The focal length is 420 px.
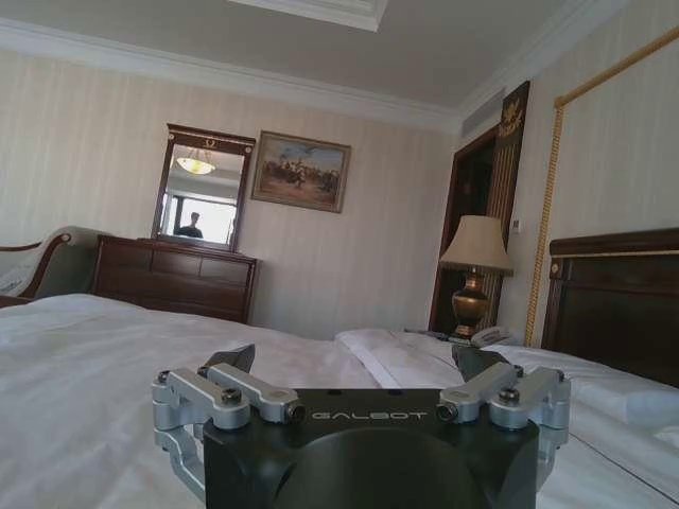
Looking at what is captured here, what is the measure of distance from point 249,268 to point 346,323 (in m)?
1.040

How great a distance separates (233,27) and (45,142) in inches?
74.12

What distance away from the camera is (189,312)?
119.41 inches

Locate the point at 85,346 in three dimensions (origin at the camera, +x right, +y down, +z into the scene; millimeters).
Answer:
(-546, 193, 903)

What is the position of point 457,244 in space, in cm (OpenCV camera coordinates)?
(71.2, -7.9, 240.6)

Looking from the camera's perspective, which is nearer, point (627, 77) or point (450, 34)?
point (627, 77)

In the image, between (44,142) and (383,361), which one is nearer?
(383,361)

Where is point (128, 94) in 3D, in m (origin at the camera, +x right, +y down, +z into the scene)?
(-1.746, -1.386, 3.493)

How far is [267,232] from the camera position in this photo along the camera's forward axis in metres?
3.597

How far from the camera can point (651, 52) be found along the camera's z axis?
1.671 meters

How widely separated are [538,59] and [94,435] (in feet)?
9.622

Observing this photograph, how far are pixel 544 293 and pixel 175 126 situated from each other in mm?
3025

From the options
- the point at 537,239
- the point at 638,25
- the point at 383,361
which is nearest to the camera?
the point at 383,361

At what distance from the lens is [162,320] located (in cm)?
132.4

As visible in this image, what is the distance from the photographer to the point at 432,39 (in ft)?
9.009

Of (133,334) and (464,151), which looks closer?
(133,334)

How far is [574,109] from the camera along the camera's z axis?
2111 mm

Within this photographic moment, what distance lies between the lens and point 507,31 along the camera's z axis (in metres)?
2.542

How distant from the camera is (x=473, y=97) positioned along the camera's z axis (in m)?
3.406

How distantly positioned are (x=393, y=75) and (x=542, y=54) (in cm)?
114.9

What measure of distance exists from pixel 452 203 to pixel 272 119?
68.46 inches

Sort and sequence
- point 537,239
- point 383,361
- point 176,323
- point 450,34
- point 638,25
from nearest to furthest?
1. point 383,361
2. point 176,323
3. point 638,25
4. point 537,239
5. point 450,34

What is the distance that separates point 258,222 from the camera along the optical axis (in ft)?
11.775
